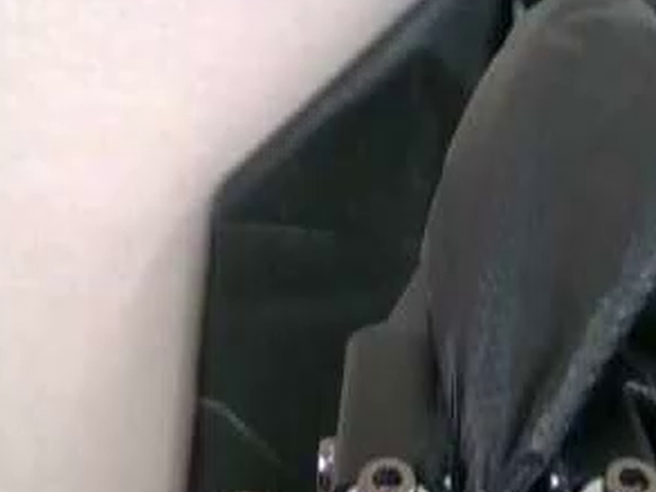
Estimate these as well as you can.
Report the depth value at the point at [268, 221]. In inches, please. Approximately 12.6 in.
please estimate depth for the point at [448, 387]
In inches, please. Approximately 4.1 in.
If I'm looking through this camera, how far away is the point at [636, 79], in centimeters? Approximately 10.7 cm.
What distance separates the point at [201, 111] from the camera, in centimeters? Approximately 31.2 cm.
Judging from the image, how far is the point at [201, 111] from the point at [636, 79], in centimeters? Approximately 22.8 cm.
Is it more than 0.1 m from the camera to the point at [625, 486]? No.
